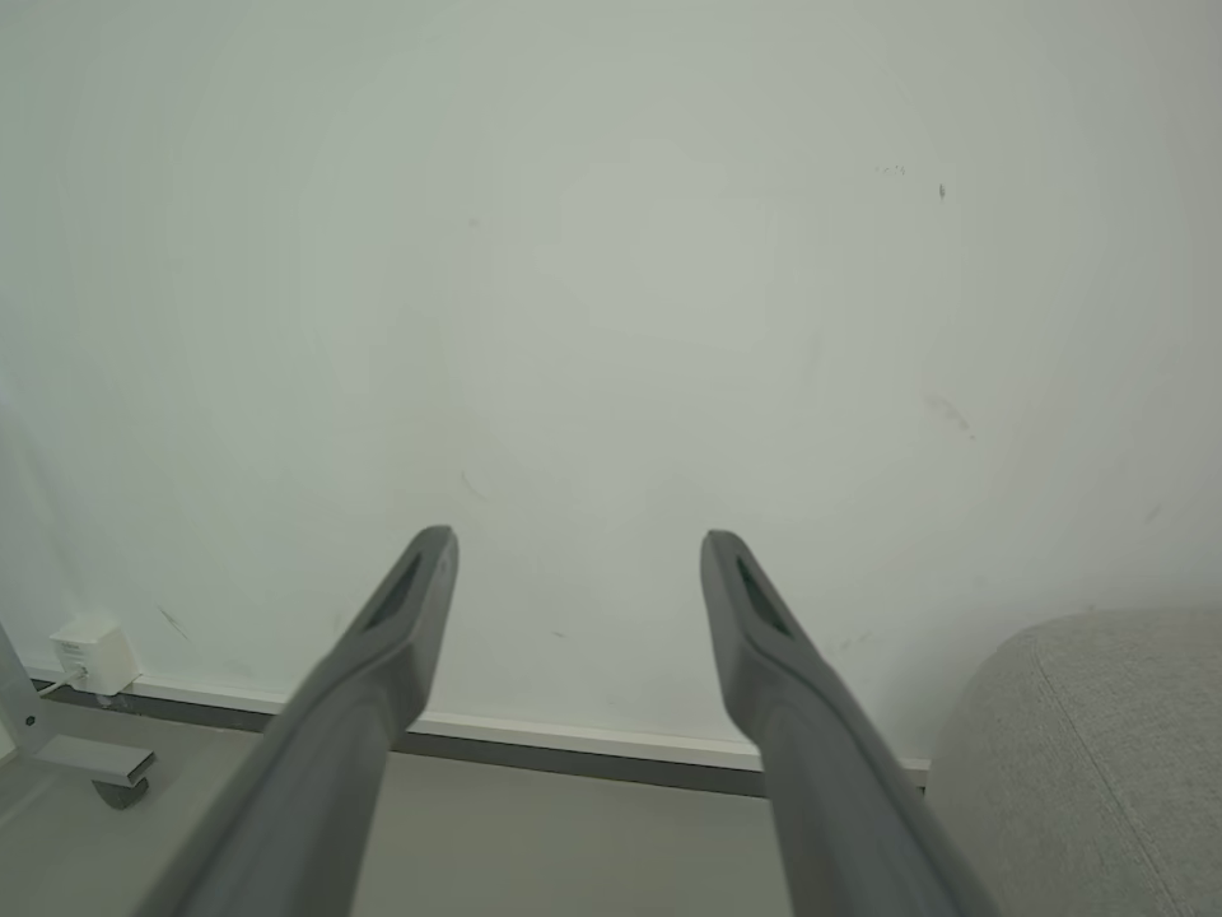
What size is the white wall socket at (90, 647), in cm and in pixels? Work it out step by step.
True size ≈ 10.5 cm
Opposite edges: (77, 618), (113, 694)
Apparent size = √((113 − 77)² + (694 − 618)²) = 84 px
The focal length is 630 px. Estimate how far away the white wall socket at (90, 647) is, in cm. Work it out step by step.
Depth = focal length × true size ÷ apparent size = 630 × 10.5 ÷ 84 = 78.8 cm
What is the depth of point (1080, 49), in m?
0.367
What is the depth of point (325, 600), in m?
0.674
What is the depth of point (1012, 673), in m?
0.388
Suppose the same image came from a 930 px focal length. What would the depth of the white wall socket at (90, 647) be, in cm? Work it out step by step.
Depth = focal length × true size ÷ apparent size = 930 × 10.5 ÷ 84 = 116.2 cm
